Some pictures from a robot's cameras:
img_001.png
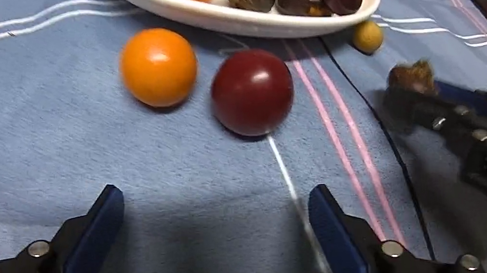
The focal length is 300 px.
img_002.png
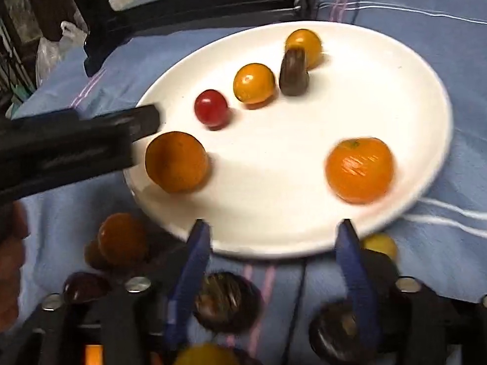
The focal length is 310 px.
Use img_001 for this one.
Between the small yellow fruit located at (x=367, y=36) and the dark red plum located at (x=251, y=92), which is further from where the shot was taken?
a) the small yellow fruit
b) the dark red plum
a

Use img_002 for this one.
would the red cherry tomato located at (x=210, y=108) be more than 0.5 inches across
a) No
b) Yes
b

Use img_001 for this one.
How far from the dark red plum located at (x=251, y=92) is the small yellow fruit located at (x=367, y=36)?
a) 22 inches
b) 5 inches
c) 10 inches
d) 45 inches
b

